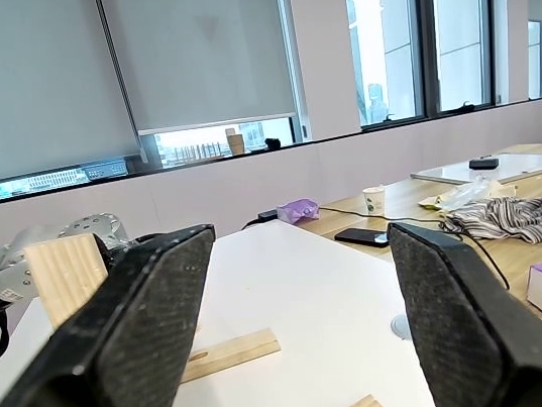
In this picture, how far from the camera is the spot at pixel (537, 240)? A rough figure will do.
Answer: About 23 inches.
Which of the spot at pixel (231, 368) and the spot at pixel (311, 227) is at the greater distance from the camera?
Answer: The spot at pixel (311, 227).
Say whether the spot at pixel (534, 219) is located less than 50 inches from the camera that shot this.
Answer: Yes.
